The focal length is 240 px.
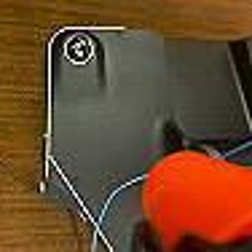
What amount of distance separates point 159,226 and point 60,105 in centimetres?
31.7

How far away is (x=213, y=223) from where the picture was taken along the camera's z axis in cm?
11.1

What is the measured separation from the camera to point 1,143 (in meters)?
0.593

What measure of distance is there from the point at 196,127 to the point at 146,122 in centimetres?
12.7

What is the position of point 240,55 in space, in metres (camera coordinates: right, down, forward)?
(0.252, -0.159, 0.560)

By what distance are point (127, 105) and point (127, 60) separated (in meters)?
0.092

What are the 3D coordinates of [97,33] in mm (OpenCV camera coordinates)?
(-54, -177, 462)

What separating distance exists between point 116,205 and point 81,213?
0.058 m

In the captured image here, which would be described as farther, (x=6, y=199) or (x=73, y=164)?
(x=6, y=199)

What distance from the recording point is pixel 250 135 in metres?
0.534

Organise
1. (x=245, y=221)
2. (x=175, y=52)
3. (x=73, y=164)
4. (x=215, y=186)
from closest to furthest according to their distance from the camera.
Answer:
(x=245, y=221) < (x=215, y=186) < (x=73, y=164) < (x=175, y=52)

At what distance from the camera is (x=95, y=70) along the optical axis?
446 millimetres

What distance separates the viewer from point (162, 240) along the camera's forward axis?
13.7 centimetres

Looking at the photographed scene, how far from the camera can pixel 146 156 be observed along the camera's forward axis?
0.426m

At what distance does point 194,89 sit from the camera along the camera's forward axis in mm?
532

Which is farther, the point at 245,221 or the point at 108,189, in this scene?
the point at 108,189

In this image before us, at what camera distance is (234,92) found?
553 mm

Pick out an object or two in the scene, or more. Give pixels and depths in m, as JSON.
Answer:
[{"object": "orange-red bowl", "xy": [240, 196], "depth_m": 0.116}]
